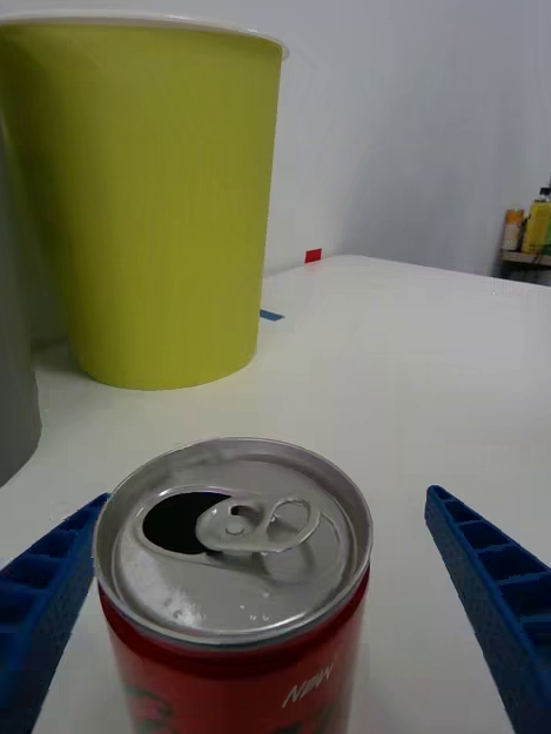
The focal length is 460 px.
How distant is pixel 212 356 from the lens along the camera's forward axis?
0.35 metres

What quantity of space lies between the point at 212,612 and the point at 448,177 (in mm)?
1129

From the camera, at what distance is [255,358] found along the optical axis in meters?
0.40

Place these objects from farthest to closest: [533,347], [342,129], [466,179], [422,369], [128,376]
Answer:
[466,179], [342,129], [533,347], [422,369], [128,376]

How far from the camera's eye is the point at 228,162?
0.961ft

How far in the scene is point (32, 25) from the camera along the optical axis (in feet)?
0.77

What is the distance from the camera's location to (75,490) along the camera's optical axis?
0.24m

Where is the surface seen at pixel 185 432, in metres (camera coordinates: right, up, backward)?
(-0.058, -0.042, -0.294)

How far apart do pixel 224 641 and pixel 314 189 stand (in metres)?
0.68

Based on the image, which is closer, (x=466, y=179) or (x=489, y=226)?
(x=466, y=179)

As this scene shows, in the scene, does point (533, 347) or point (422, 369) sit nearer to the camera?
point (422, 369)

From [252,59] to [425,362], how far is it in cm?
25.8

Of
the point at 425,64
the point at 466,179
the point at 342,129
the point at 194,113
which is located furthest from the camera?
the point at 466,179

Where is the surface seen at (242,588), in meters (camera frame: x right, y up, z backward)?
(-0.005, -0.037, -0.075)

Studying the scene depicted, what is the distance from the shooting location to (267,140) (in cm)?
31.7

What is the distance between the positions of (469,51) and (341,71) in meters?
0.46

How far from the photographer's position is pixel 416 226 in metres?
0.97

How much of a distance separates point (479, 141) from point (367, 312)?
860 millimetres

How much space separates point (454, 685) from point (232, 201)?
281 mm

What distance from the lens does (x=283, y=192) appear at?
0.63 m

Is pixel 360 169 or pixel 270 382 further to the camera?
pixel 360 169

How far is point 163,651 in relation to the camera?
70mm

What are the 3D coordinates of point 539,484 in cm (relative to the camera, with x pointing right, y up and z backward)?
(14.5, -6.4, -25.1)
